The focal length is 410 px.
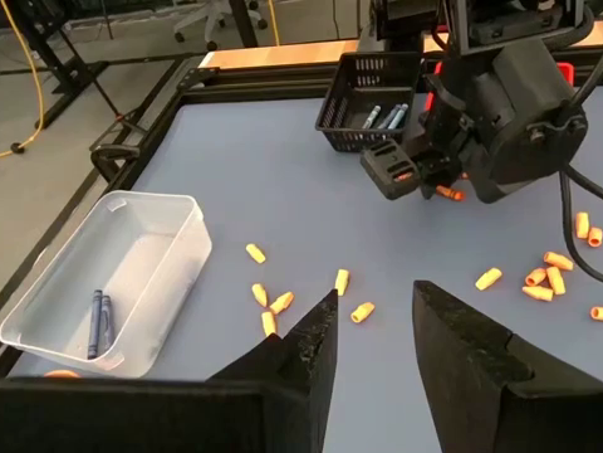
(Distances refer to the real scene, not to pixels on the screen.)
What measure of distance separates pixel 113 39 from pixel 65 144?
1334 millimetres

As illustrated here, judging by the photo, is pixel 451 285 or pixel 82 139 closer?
pixel 451 285

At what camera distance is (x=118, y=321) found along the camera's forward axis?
43.9 cm

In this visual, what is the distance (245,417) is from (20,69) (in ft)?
13.501

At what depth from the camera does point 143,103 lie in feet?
8.233

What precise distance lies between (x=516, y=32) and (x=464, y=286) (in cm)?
21.8

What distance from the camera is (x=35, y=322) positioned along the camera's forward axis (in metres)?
0.407

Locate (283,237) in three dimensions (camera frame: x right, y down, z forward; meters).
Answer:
(-0.020, 0.012, 0.462)

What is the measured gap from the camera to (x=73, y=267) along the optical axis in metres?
0.443

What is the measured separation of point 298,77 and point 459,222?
376 mm

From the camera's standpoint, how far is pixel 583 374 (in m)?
0.059

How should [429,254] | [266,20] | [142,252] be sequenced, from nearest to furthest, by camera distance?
[429,254] → [142,252] → [266,20]

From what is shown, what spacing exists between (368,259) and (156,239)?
258 mm

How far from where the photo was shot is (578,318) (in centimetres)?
32.6

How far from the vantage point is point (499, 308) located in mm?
348

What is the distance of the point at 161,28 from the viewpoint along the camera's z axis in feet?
10.669

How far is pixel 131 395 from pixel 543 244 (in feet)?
1.386

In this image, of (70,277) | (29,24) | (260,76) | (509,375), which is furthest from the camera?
(29,24)

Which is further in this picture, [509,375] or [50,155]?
[50,155]

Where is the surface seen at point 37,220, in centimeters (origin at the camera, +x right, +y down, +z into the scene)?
(-126.8, -2.6, 203.4)

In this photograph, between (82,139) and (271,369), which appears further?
(82,139)

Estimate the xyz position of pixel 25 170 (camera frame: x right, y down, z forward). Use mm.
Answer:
(-1525, -310, 2350)

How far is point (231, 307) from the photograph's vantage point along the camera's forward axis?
1.366 ft
